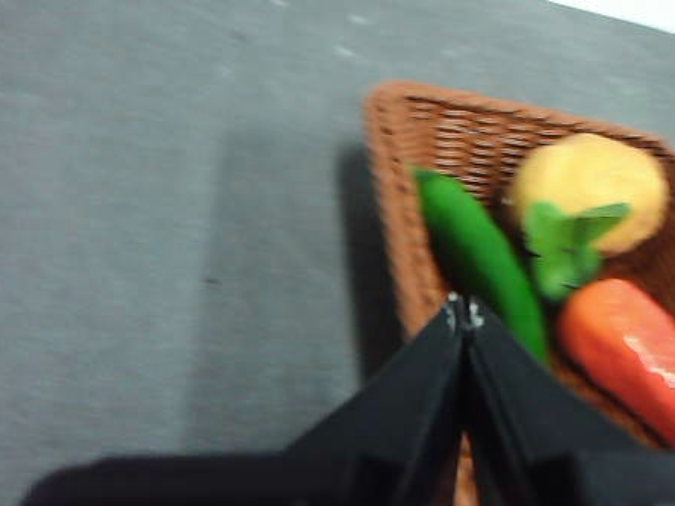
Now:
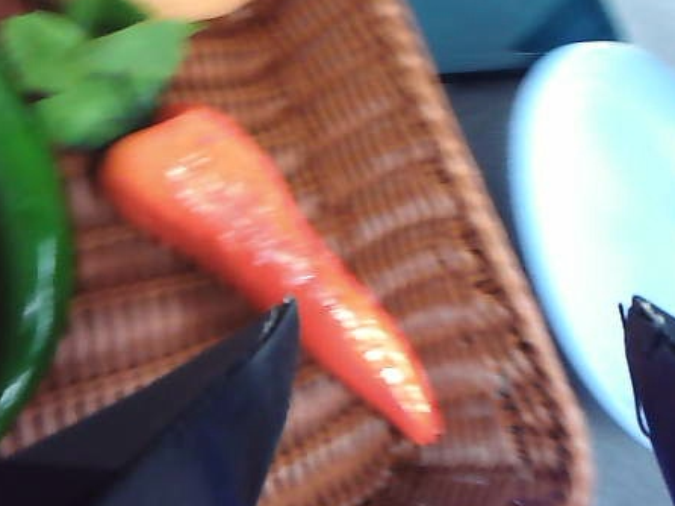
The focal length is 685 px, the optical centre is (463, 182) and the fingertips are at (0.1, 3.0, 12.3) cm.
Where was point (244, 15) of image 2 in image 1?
[629, 264]
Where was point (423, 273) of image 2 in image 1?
out of view
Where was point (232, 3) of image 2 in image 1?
[629, 242]
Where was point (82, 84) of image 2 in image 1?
[556, 253]
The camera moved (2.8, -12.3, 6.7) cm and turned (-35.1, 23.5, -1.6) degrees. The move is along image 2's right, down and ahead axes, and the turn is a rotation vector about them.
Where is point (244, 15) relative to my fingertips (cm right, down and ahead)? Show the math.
Match in image 1: (629, 264)
Lens distortion: small
Corrected for the turn = (629, 264) rotated by (35.1, -23.5, 1.6) degrees = (341, -190)
Parallax in y = -190 − 15 = -205 px
Pixels from centre = -190 − 182 = -372 px
Depth = (focal length × move down − pixels from centre × move ahead) / parallax = (685 × (-12.3) − (-372) × 6.7) / (-205) = (-8425.5 − (-2492.4)) / (-205) = -5933.1 / (-205) = 28.9 cm
Right of the camera = (x − centre x) × depth / focal length = (244 − 463) × 28.9 / 685 = -9.2 cm
Down from the camera = (y − centre y) × depth / focal length = (15 − 182) × 28.9 / 685 = -7.0 cm
Offset = (right, down, depth) − fingertips = (-9.2, -7.0, 28.9) − (0.1, 3.0, 12.3) = (-9.3, -10.0, 16.6) cm
If I closed now, would that point be between the fingertips? no
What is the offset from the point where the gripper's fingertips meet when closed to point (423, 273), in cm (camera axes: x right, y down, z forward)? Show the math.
Match in image 1: out of view, so can't triangulate
Estimated depth ≈ 25.4 cm
Right of the camera = (x − centre x) × depth / focal length = (423 − 463) × 25.4 / 685 = -1.5 cm
Down from the camera = (y − centre y) × depth / focal length = (273 − 182) × 25.4 / 685 = 3.4 cm
Offset = (right, down, depth) − fingertips = (-1.5, 3.4, 25.4) − (0.1, 3.0, 12.3) = (-1.6, 0.4, 13.1) cm
If I closed now, would that point be between the fingertips? no
